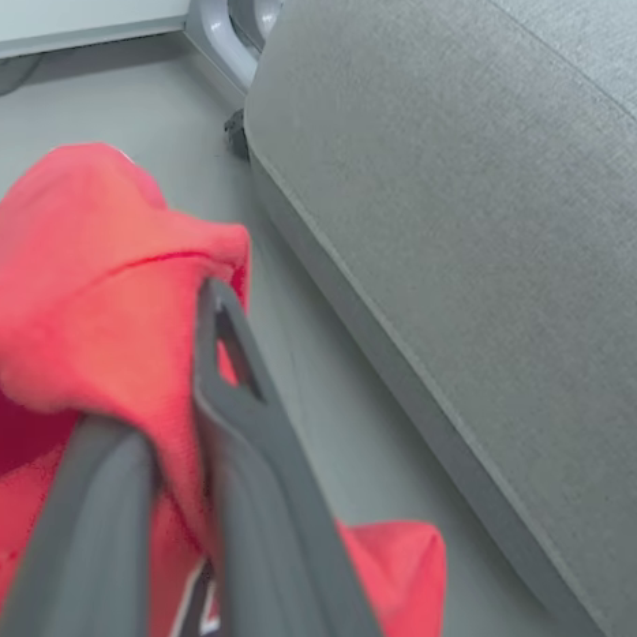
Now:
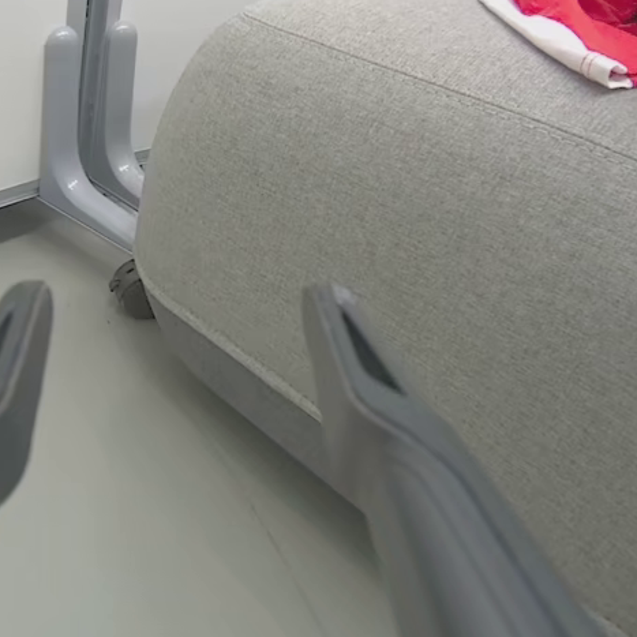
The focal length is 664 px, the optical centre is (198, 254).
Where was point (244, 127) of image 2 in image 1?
[350, 19]
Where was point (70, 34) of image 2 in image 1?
out of view
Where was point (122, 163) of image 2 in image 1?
[266, 11]
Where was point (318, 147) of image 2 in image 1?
[402, 54]
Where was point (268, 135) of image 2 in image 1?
[366, 32]
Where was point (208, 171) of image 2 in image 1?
[313, 50]
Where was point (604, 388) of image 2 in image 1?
[556, 312]
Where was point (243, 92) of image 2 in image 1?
out of view
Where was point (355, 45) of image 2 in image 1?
out of view
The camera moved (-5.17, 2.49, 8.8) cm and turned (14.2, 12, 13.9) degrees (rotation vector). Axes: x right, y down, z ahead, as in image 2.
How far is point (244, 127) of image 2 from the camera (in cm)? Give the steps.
Match in image 1: (350, 19)
Lens distortion: small
Corrected for the turn = (350, 19) rotated by (-14.2, -12, -13.9) degrees = (168, 183)
Shift in x = 168 − 244 = -76 px
Pixels from centre = 168 − 198 = -30 px
Depth = (focal length × move right − pixels from centre × move ahead) ÷ shift = (664 × (-5.17) − (-30) × 8.8) ÷ (-76) = (-3432.88 − (-264)) ÷ (-76) = -3168.88 ÷ (-76) = 41.7 cm
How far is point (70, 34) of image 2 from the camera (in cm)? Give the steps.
Match in image 1: out of view, so can't triangulate
Estimated depth ≈ 64.5 cm
